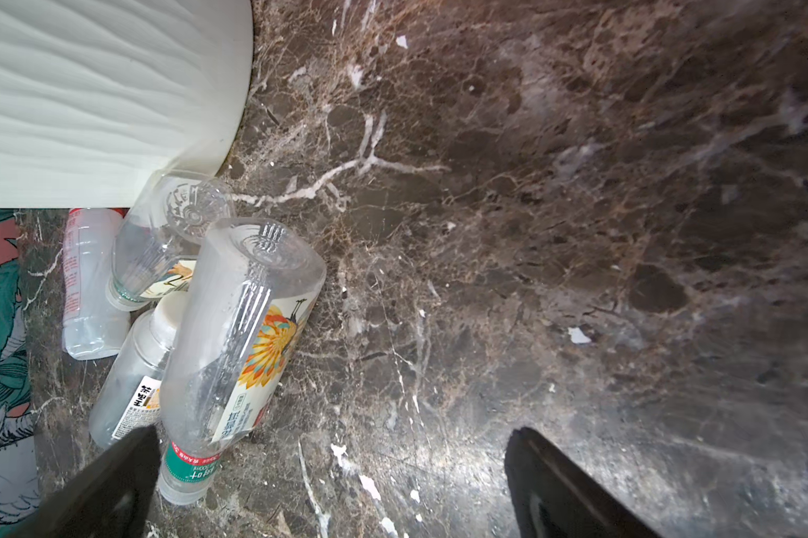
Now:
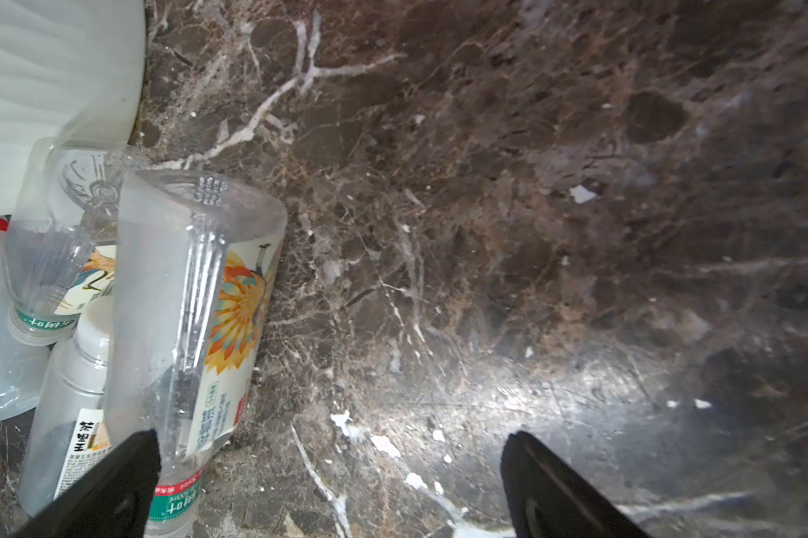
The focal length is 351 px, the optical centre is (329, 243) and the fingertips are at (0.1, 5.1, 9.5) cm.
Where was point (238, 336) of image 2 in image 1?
[267, 364]
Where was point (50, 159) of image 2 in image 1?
[159, 183]
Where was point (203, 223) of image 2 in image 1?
[257, 279]
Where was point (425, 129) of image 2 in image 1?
[454, 236]
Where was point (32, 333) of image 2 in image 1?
[120, 300]
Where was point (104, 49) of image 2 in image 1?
[215, 103]
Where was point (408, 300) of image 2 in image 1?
[412, 373]
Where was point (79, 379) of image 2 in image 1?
[146, 352]
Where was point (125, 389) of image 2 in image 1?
[178, 377]
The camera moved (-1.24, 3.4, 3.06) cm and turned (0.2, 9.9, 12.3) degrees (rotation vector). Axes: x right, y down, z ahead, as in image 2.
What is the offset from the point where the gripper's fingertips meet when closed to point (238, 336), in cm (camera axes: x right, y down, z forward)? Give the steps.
In image 1: (267, 364)
Lens distortion: small, but non-square pixels can throw off triangulation
Depth ≈ 16.1 cm
Right of the camera ≈ -4.2 cm
Down from the camera ≈ 4.0 cm
From the fingertips = (right, down, depth) − fingertips = (-4.2, 4.0, 16.1) − (0.1, 5.1, 9.5) = (-4.3, -1.1, 6.6) cm
Would the fingertips close on that exact spot? no
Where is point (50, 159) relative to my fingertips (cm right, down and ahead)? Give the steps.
In image 1: (159, 183)
Lens distortion: small
Corrected for the turn = (159, 183) rotated by (-0.2, -9.9, -12.3) degrees = (67, 226)
Parallax in y = 226 − 159 = 67 px
Pixels from centre = 226 − 243 = -17 px
Depth = (focal length × move down − pixels from centre × move ahead) / parallax = (351 × 3.4 − (-17) × 3.06) / 67 = (1193.4 − (-52.02)) / 67 = 1245.42 / 67 = 18.6 cm
Right of the camera ≈ -14.8 cm
Down from the camera ≈ -4.1 cm
From the fingertips = (right, down, depth) − fingertips = (-14.8, -4.1, 18.6) − (0.1, 5.1, 9.5) = (-14.9, -9.2, 9.1) cm
Would the fingertips close on that exact spot? no
